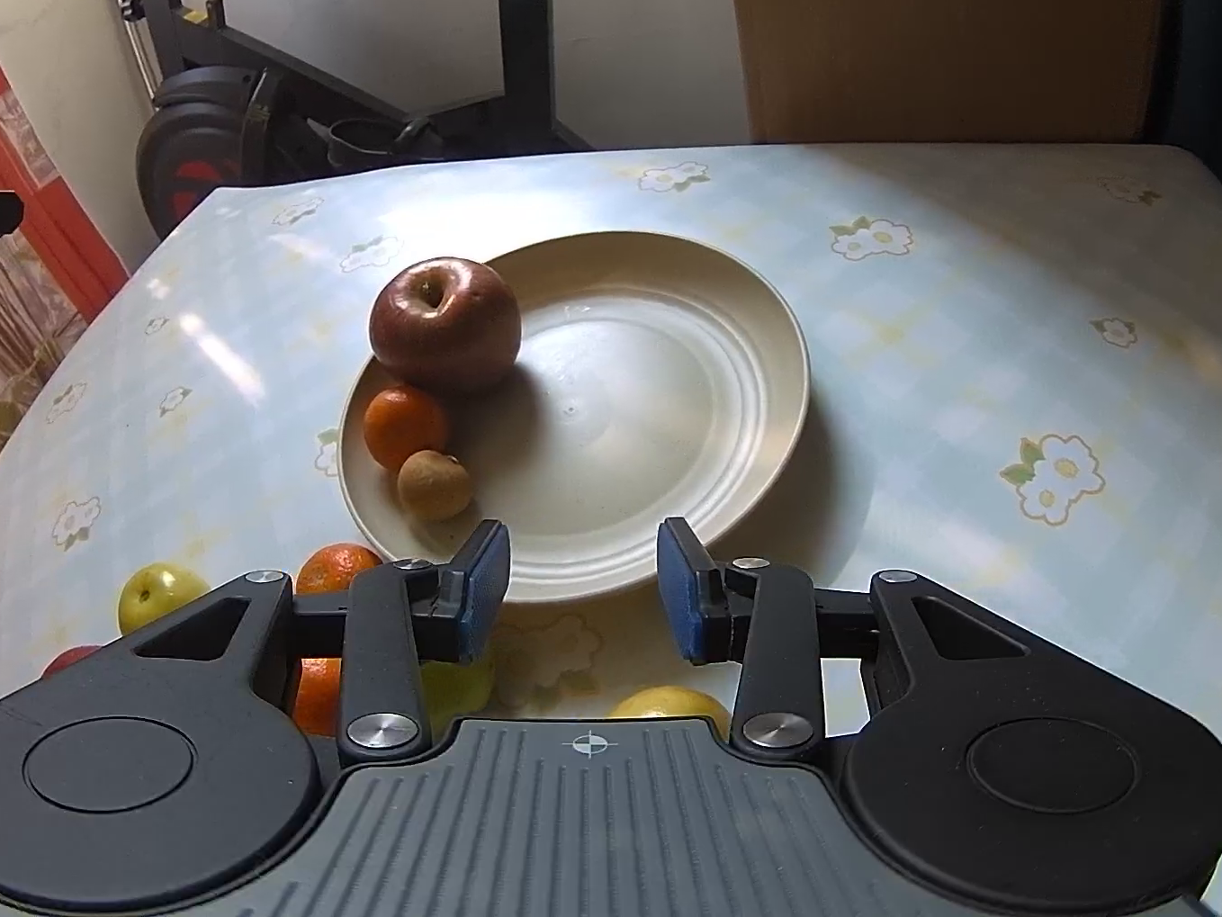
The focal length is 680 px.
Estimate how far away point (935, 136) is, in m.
0.405
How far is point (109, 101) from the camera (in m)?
1.014
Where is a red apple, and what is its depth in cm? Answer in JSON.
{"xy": [444, 323], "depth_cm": 26.6}
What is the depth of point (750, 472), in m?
0.230
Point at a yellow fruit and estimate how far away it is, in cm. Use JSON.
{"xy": [670, 701], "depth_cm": 16.1}
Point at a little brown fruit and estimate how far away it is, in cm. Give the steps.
Pixel: (432, 484)
Opposite edges: (399, 470), (468, 505)
Size in pixels = √((468 − 399)² + (505 − 470)²) = 77 px
Actual size ≈ 3.0 cm
Distance = focal length × actual size ÷ size in pixels = 680 × 3.0 ÷ 77 = 26.5 cm
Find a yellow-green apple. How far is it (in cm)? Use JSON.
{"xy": [155, 594], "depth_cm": 21.9}
